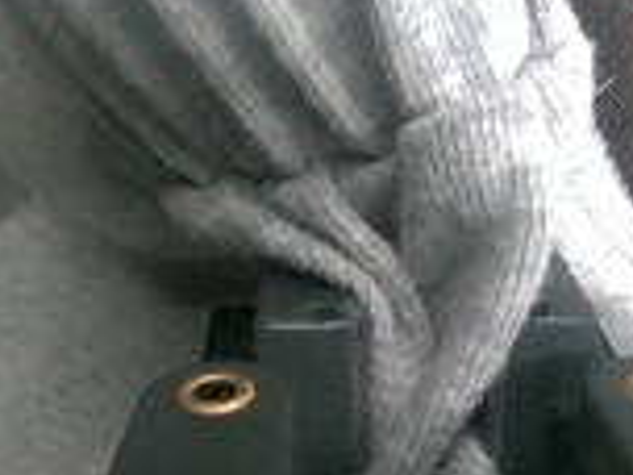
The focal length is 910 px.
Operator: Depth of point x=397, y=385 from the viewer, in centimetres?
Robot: 8.6
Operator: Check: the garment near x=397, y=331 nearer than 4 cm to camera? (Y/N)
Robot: N
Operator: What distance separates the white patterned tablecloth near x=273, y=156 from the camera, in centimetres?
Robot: no white patterned tablecloth in view
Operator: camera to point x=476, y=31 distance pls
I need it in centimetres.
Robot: 9.5
